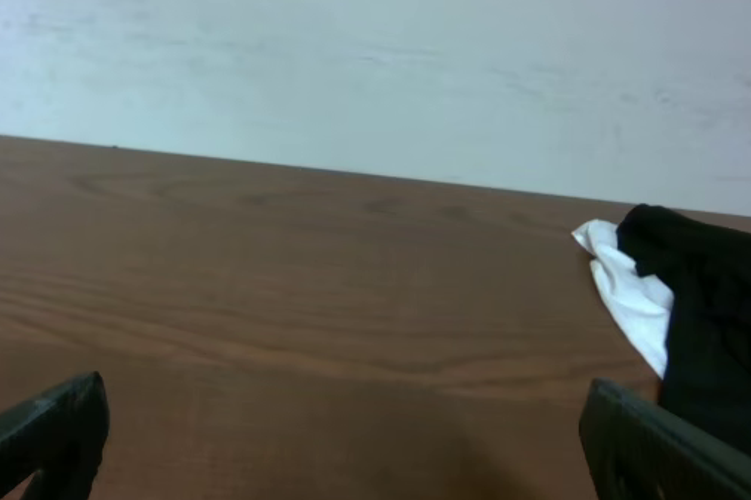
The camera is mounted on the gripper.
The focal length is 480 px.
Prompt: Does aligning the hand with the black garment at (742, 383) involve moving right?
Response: Yes.

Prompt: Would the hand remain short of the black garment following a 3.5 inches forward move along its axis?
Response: Yes.

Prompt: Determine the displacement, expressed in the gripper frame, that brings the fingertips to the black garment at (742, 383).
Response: Right 10.7 inches, then down 6.1 inches, then forward 7.3 inches.

